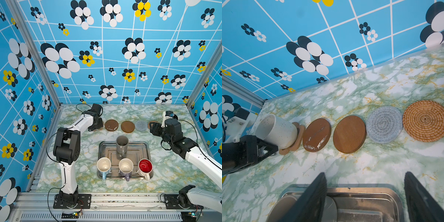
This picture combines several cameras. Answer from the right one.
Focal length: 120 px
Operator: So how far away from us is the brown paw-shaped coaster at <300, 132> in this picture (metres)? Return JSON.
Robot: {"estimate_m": 0.503}
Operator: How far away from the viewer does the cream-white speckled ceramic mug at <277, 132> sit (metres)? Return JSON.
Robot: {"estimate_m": 0.443}
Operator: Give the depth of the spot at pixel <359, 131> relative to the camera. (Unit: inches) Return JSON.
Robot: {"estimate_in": 13.8}
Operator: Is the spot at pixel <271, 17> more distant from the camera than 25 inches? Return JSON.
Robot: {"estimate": false}
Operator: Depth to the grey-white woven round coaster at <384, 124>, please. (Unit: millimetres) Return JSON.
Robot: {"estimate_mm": 319}
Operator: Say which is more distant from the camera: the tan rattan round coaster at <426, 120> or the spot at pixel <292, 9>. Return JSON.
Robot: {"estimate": "spot at pixel <292, 9>"}
